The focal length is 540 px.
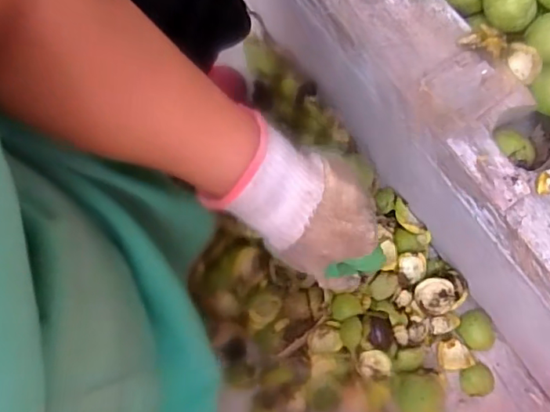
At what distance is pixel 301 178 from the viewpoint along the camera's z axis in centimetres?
35.3

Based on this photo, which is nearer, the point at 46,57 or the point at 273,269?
the point at 46,57

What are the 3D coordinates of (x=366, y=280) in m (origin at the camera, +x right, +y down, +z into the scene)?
(0.102, 0.081, 0.603)

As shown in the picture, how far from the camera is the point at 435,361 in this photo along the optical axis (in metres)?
0.614

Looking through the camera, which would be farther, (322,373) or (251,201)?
(322,373)

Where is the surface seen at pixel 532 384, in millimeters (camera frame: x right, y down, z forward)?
(285, 197, 601)

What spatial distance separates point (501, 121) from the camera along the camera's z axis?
46.3 centimetres

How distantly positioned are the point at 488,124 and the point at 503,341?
1.013ft

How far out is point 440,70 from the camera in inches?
17.13

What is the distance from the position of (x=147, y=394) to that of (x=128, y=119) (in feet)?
0.627

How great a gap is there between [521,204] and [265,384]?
354 mm

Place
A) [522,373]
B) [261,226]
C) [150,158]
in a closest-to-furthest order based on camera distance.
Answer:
1. [150,158]
2. [261,226]
3. [522,373]

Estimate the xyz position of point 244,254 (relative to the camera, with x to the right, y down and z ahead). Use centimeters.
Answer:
(-3.4, 5.4, 62.0)

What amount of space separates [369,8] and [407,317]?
34.9 centimetres

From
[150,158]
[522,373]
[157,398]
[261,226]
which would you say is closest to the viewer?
[150,158]

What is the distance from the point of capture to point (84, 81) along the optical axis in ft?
0.904

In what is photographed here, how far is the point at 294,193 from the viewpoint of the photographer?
13.74 inches

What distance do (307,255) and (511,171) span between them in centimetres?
17.8

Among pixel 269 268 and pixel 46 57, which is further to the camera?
pixel 269 268

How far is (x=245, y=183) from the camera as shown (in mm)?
332

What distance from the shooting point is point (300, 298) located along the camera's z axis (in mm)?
619

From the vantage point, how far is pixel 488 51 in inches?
16.71

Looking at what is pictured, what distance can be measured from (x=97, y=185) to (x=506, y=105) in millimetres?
321
